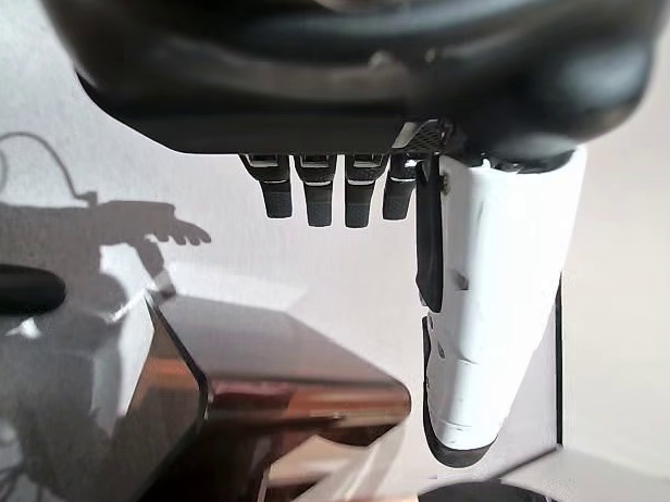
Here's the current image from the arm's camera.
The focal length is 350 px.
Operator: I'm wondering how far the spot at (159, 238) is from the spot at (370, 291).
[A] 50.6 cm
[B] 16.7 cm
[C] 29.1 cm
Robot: A
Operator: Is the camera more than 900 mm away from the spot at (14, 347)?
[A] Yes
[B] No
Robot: B
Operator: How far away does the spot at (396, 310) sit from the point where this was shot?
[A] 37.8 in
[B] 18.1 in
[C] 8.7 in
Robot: A
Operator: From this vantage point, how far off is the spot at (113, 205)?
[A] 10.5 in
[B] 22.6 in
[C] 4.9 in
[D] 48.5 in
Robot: B
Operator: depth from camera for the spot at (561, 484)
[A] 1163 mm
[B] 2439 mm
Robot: A
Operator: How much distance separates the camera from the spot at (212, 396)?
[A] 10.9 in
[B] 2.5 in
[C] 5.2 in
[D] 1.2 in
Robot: A
